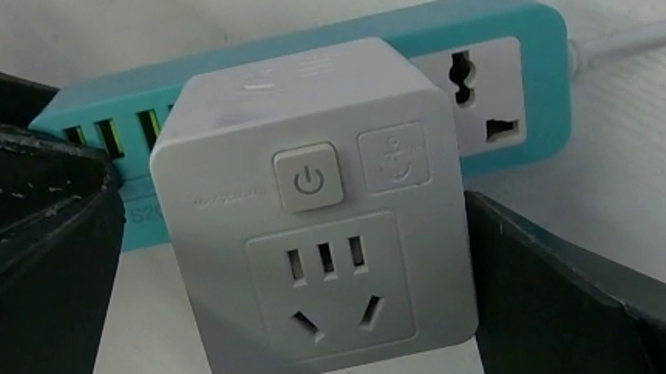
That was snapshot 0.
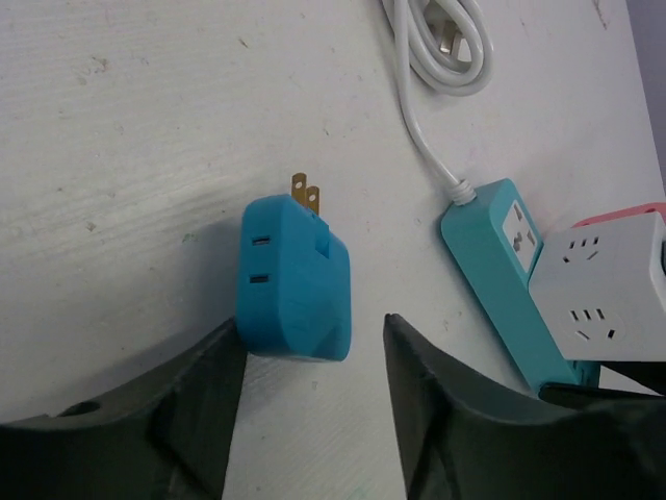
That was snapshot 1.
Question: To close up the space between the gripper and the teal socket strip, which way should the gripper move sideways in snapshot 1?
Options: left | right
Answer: right

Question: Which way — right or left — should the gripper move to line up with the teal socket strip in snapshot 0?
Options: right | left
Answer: left

